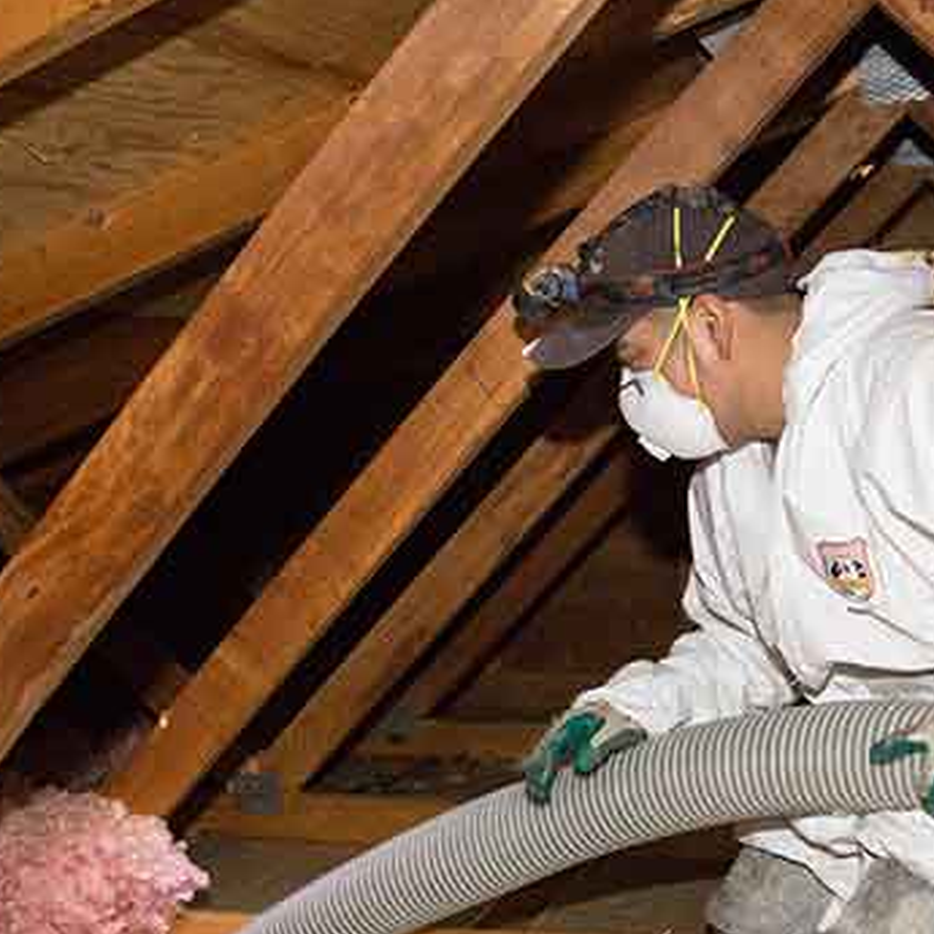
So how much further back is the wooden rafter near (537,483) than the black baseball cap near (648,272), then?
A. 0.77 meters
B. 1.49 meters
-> A. 0.77 meters
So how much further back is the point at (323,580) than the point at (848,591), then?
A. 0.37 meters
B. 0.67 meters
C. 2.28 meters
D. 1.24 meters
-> A. 0.37 meters
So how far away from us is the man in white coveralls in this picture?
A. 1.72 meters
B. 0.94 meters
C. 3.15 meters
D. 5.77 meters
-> A. 1.72 meters
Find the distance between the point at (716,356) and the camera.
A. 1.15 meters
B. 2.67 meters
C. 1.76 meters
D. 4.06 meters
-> C. 1.76 meters
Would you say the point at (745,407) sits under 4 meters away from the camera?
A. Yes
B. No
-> A. Yes
